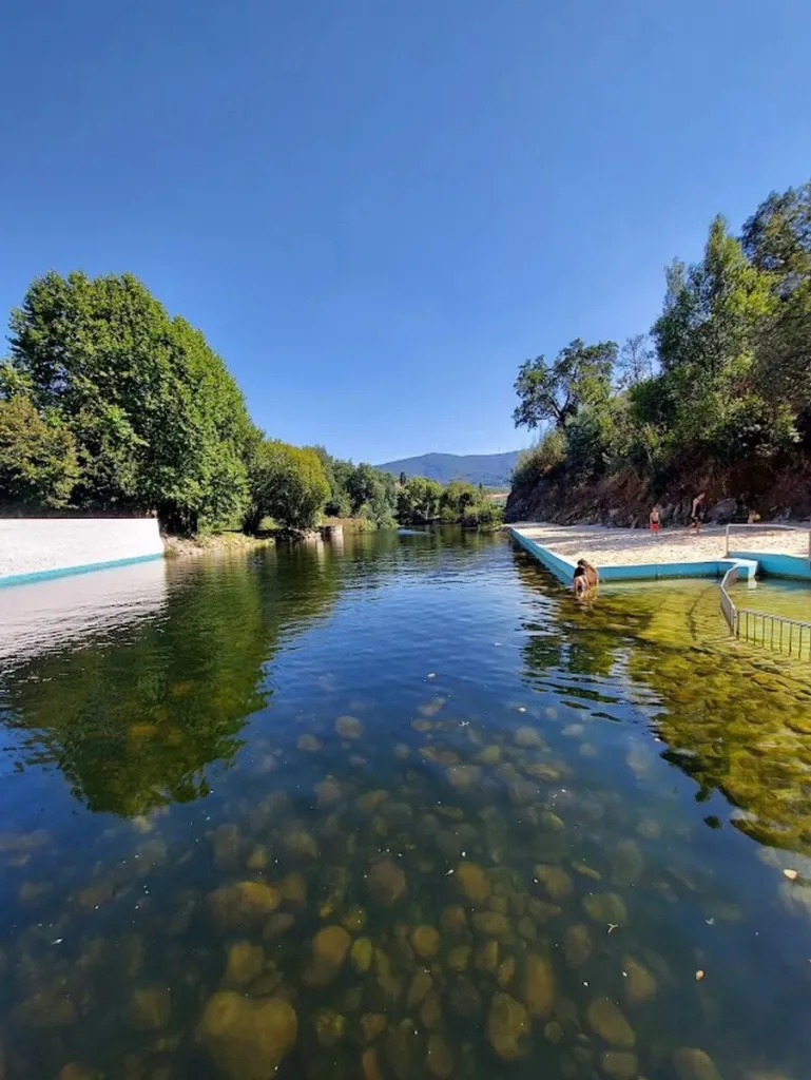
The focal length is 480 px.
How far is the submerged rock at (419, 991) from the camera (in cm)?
251.4
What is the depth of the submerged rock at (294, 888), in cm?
323.4
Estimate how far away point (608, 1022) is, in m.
2.30
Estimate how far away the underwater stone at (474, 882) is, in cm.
321.7
